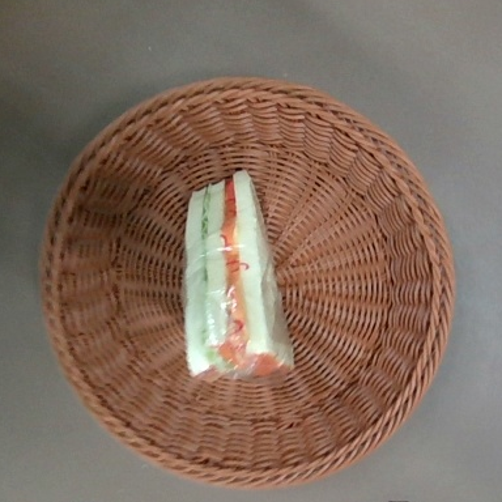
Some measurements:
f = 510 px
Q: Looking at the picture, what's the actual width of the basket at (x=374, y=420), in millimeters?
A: Roughly 290 millimeters.
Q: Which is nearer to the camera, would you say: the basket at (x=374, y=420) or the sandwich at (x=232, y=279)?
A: The sandwich sits closer.
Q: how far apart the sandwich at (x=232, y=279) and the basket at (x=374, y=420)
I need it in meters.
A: About 0.154 meters.
